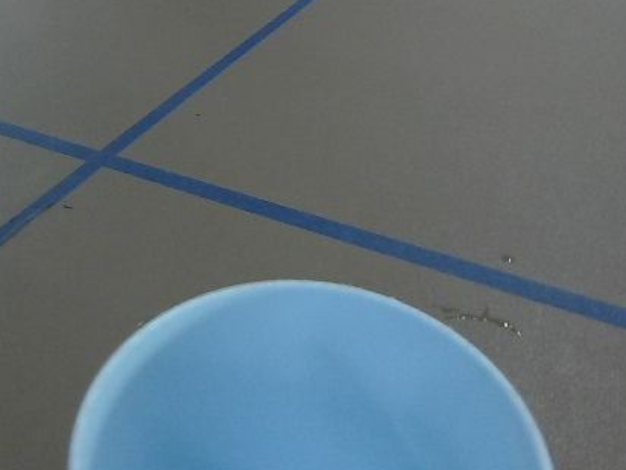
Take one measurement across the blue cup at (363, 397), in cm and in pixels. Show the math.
Actual size ≈ 8.6 cm
Edge pixels: (85, 397), (518, 397)
Size in the image = 518 − 85 = 433 px
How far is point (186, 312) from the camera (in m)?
0.155
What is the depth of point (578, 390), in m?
0.219
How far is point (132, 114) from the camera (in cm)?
38.5
